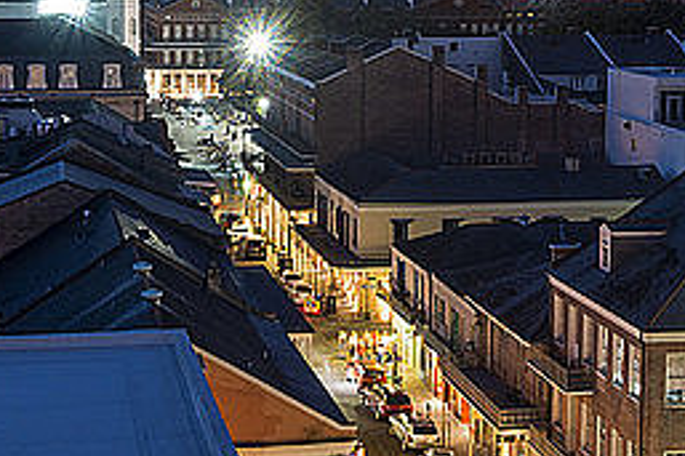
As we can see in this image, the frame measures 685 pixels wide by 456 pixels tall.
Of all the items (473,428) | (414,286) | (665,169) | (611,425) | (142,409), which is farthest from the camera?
(665,169)

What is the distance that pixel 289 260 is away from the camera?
73.5 metres

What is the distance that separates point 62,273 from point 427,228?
25259mm

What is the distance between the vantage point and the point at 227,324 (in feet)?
117

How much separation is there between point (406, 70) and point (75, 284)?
4115 centimetres

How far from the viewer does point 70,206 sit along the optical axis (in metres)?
44.8

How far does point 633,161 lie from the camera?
72.0 meters

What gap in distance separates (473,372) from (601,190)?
66.4 feet

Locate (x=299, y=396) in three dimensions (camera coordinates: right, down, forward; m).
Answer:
(-0.90, 3.54, 33.04)

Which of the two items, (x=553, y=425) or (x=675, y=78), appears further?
(x=675, y=78)

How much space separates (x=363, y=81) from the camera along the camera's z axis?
75.6 meters

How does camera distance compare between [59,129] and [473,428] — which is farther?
[59,129]

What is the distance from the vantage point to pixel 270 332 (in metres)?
40.3

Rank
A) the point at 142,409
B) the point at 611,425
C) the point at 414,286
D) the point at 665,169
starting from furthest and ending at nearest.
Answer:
the point at 665,169 → the point at 414,286 → the point at 611,425 → the point at 142,409

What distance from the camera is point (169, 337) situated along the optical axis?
2577 centimetres

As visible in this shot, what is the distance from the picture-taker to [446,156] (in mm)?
75524

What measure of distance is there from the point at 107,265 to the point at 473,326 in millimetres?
14221

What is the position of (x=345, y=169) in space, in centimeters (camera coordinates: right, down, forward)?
(12, -265, 6986)

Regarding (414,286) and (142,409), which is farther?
(414,286)

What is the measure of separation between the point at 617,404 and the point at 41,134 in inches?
1469

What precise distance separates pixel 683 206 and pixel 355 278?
2465 centimetres

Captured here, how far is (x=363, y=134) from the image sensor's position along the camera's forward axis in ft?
248

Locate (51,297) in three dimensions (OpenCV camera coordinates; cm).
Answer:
(-686, 163, 3670)
